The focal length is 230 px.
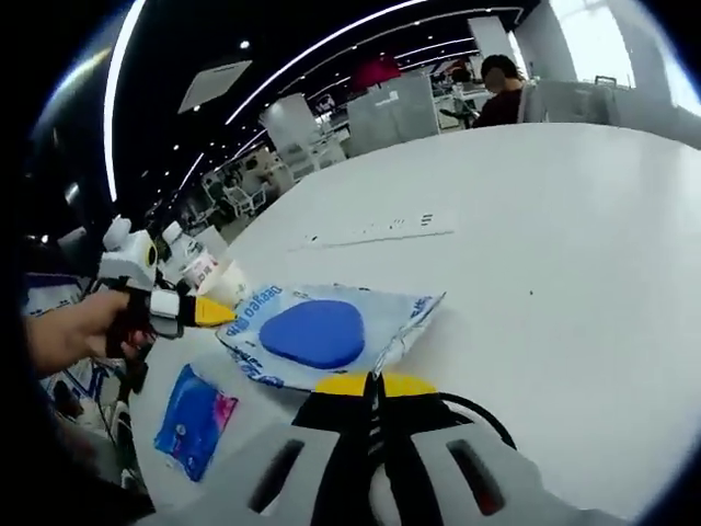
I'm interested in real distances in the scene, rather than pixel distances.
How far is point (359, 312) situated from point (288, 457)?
0.149 m

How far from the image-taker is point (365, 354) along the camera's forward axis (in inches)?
6.30

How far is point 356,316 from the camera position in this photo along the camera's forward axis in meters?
0.190

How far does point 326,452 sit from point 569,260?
0.294 m

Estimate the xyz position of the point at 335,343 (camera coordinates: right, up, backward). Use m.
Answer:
(-0.025, -0.058, -0.170)

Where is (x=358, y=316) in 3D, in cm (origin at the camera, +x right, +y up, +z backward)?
(-0.8, -4.0, -18.9)

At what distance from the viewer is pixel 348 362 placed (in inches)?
6.18

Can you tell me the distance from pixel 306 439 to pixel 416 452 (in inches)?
1.32

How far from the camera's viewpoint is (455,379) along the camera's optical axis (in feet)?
0.539

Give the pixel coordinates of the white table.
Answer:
[570,252]

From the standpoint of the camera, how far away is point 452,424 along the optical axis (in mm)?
62

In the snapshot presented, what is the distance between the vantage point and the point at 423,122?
87.4 cm

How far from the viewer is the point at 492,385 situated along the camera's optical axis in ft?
0.482

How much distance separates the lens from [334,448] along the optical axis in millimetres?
53

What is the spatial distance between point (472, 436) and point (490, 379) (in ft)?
0.401
